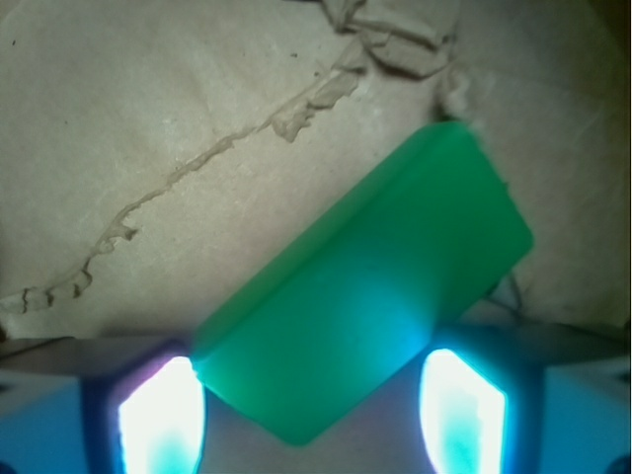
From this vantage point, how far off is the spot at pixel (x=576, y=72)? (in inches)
Roughly 3.0 in.
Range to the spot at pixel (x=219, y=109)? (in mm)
Roughly 83 mm.
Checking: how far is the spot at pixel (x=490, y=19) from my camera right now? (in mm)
Roughly 76 mm.
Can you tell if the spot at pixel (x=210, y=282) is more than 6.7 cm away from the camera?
Yes.
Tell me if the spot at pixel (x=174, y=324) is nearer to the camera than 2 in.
No.
